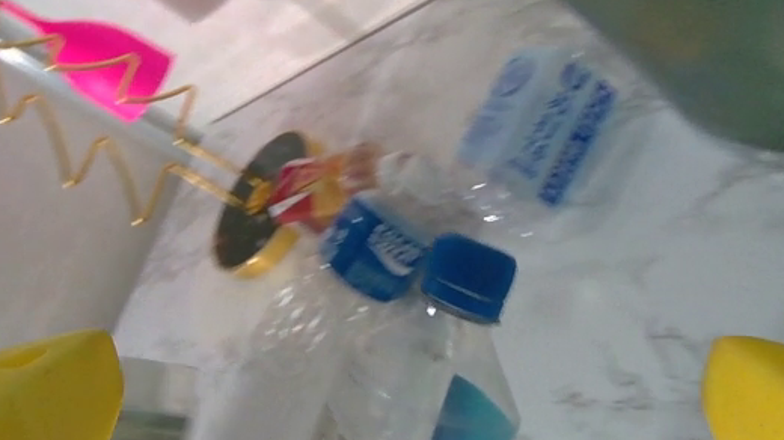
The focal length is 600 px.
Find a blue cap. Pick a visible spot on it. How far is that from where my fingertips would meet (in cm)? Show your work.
Where the fingertips would meet: at (412, 365), depth ~ 9.3 cm
Blue cap: at (471, 275), depth ~ 19.3 cm
Ahead = object depth - fingertip depth = 19.3 - 9.3 = 10.0 cm
Right of the fingertips ~ 2.0 cm
Down from the fingertips ~ 0.9 cm
Distance = sqrt(ahead**2 + right**2 + down**2) = sqrt(10.0**2 + 2.0**2 + 0.9**2) = 10.2 cm
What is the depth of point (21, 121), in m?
0.791
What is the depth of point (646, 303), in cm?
27.6
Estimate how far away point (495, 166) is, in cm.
31.4
